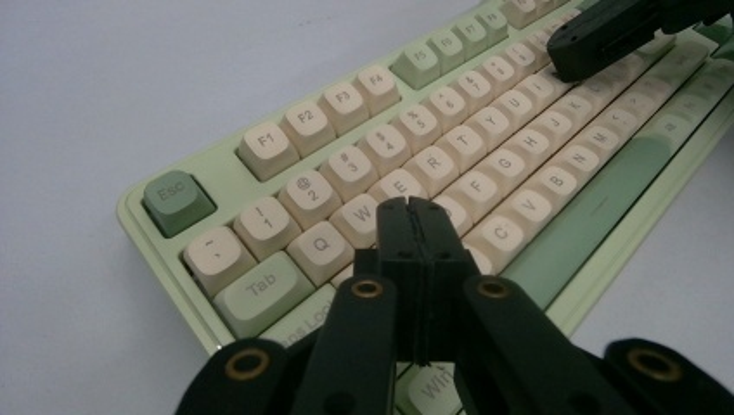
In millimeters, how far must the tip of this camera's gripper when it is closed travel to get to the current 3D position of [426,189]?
40

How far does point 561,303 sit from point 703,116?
0.136m

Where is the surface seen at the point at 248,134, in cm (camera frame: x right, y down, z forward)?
(-4.5, -2.8, 14.2)

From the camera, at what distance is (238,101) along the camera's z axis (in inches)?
8.19

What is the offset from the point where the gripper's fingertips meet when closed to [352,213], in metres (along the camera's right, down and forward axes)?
(-0.015, -0.005, 0.021)

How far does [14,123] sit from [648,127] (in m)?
0.314

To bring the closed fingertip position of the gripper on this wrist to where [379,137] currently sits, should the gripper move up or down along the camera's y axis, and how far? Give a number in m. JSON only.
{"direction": "up", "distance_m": 0.036}

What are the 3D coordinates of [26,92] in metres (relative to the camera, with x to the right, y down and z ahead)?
(-0.185, -0.063, 0.202)

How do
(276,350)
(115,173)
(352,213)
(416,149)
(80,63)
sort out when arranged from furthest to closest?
1. (80,63)
2. (115,173)
3. (416,149)
4. (352,213)
5. (276,350)

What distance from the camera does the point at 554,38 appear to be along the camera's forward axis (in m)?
0.181

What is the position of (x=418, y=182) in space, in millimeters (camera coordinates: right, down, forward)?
(20, -10, 146)

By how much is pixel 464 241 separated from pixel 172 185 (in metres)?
0.104

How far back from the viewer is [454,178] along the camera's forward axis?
0.501 ft

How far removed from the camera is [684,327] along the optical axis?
0.151 metres

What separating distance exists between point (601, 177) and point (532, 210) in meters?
0.042

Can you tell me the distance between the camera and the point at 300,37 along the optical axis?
0.801ft

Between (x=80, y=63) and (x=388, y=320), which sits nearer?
(x=388, y=320)

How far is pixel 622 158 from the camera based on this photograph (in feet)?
0.537

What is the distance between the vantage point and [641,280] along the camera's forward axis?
16.2 centimetres

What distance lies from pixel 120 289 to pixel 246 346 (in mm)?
116

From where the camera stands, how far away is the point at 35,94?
202 mm

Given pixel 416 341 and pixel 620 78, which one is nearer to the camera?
pixel 416 341

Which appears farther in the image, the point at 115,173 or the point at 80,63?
the point at 80,63

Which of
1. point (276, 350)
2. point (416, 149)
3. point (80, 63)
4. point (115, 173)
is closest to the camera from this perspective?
point (276, 350)

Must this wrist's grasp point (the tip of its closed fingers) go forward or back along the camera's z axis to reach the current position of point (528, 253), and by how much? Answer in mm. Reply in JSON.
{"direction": "forward", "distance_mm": 22}

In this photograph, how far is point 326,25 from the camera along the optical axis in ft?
0.831

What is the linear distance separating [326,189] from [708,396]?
0.110m
